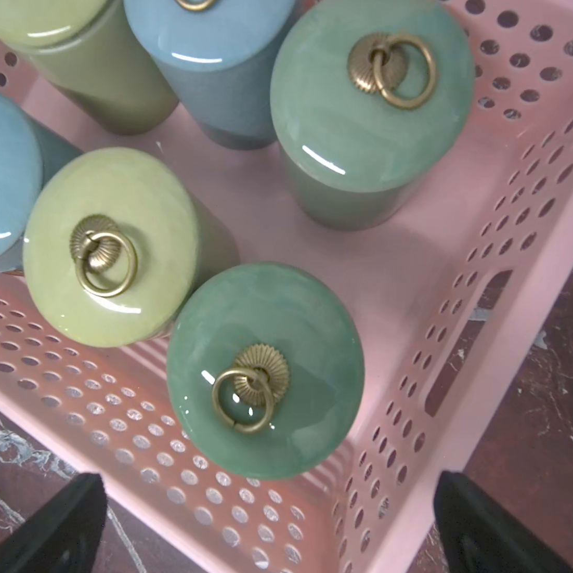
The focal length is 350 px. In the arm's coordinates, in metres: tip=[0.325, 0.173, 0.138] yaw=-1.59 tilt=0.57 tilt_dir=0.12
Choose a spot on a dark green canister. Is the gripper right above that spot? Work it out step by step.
Dark green canister: at (267, 369)
Where the gripper would land: (278, 447)
Error right in the picture ≈ -0.004 m
Error up in the picture ≈ 0.028 m
Picture right, in the arm's axes = (cos(yaw), sin(yaw)) = (cos(-1.59), sin(-1.59)) = (-0.019, -1.000)
Picture up, in the arm's axes = (-sin(yaw), cos(yaw)) = (1.000, -0.019)
Move = error right × picture right + error up × picture up = -0.004 × (-0.019, -1.000) + 0.028 × (1.000, -0.019) = (0.028, 0.003) m
New position = tip + move = (0.325, 0.173) + (0.028, 0.003) = (0.353, 0.176) m
Length of the move = √(0.028² + 0.003²) = 0.028 m
Lined up (within 0.02 m)? 0.028 ≥ 0.02, so no
